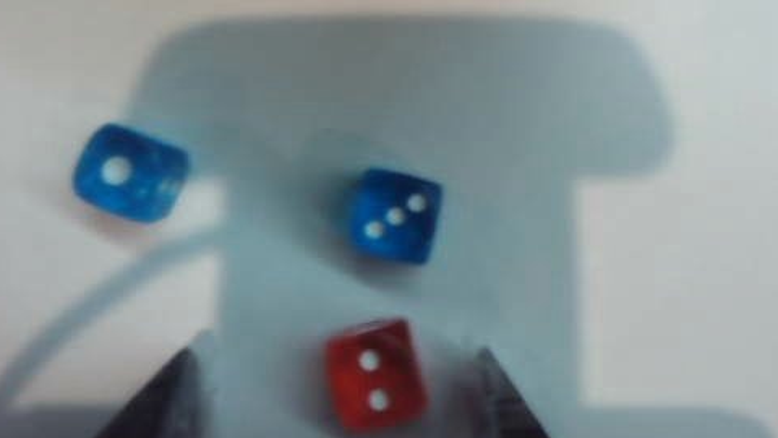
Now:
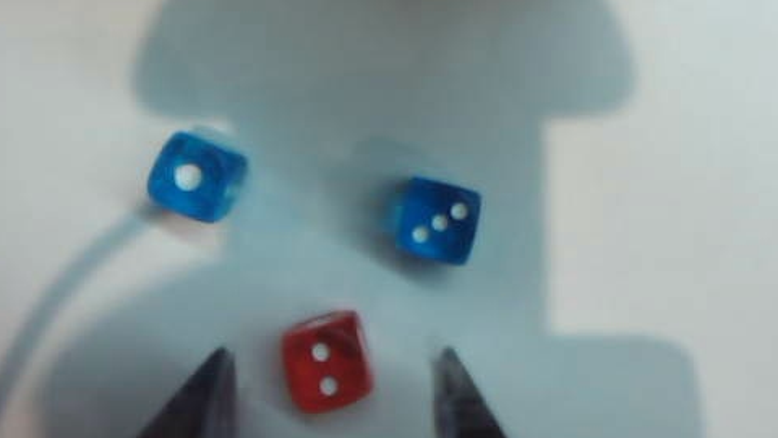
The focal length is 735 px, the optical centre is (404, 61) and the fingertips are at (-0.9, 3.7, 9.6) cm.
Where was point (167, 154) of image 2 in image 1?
[94, 148]
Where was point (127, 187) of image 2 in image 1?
[51, 184]
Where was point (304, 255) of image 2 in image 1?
[249, 256]
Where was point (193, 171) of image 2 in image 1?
[122, 164]
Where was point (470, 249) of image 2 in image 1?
[432, 245]
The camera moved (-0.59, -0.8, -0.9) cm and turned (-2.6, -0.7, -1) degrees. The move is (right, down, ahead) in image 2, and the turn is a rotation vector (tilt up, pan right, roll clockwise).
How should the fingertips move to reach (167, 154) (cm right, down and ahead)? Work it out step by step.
Match in image 1: (94, 148)
Lens distortion: small
With the camera's turn undone = (94, 148) rotated by (2.6, 0.7, 1) degrees = (105, 109)
Disparity in x = 105 − 167 = -62 px
Pixels from centre = 105 − 404 = -299 px
Depth = (focal length × move right − pixels from centre × move ahead) / disparity = (735 × (-0.59) − (-299) × (-0.9)) / (-62) = (-433.65 − 269.1) / (-62) = -702.75 / (-62) = 11.3 cm
Right of the camera = (x − centre x) × depth / focal length = (167 − 404) × 11.3 / 735 = -3.6 cm
Down from the camera = (y − centre y) × depth / focal length = (154 − 61) × 11.3 / 735 = 1.4 cm
From the fingertips = (right, down, depth) − fingertips = (-3.6, 1.4, 11.3) − (-0.9, 3.7, 9.6) = (-2.7, -2.3, 1.7) cm
Between the fingers? no
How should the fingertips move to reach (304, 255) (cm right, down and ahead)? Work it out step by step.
Match in image 1: (249, 256)
Lens distortion: small
With the camera's turn undone = (249, 256) rotated by (2.6, 0.7, 1) degrees = (257, 218)
Disparity in x = 257 − 304 = -47 px
Pixels from centre = 257 − 404 = -147 px
Depth = (focal length × move right − pixels from centre × move ahead) / disparity = (735 × (-0.59) − (-147) × (-0.9)) / (-47) = (-433.65 − 132.3) / (-47) = -565.95 / (-47) = 12.0 cm
Right of the camera = (x − centre x) × depth / focal length = (304 − 404) × 12.0 / 735 = -1.6 cm
Down from the camera = (y − centre y) × depth / focal length = (255 − 61) × 12.0 / 735 = 3.2 cm
From the fingertips = (right, down, depth) − fingertips = (-1.6, 3.2, 12.0) − (-0.9, 3.7, 9.6) = (-0.7, -0.5, 2.4) cm
Between the fingers? no
